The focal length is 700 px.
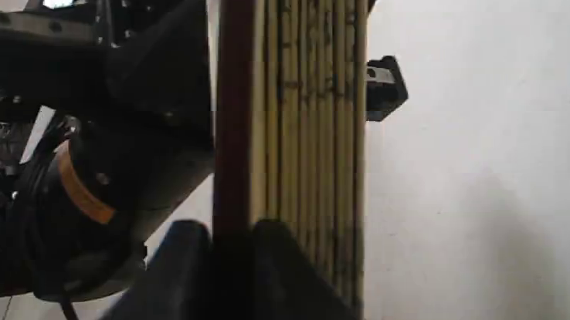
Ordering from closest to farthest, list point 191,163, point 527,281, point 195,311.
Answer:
1. point 195,311
2. point 191,163
3. point 527,281

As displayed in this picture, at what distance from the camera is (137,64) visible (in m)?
0.192

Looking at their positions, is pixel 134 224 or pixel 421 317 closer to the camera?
pixel 134 224

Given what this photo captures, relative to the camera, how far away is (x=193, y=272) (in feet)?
0.313

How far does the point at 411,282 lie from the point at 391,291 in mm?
12

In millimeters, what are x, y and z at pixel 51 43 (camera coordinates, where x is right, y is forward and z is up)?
(-71, 205, 35)

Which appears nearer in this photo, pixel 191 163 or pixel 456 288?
pixel 191 163

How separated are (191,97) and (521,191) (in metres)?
0.152

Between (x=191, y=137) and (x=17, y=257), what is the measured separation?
0.110 meters

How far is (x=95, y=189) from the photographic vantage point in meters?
0.259

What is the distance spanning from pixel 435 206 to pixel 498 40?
8.1 cm

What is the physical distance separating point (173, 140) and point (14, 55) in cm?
5.9

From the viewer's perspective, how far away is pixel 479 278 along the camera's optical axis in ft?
0.959

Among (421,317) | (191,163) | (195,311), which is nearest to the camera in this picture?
(195,311)

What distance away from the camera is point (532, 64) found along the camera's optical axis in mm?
306

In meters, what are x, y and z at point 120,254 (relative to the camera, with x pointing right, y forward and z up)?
(-0.067, 0.284, -0.039)

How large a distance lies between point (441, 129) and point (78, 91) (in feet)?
0.602

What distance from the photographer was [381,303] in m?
0.330

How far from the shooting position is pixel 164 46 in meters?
0.186

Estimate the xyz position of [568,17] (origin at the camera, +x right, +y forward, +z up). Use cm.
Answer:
(11.7, 29.9, 6.0)

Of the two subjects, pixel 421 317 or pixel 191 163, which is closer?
pixel 191 163

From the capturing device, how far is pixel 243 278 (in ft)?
0.337

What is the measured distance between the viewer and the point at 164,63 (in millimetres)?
190
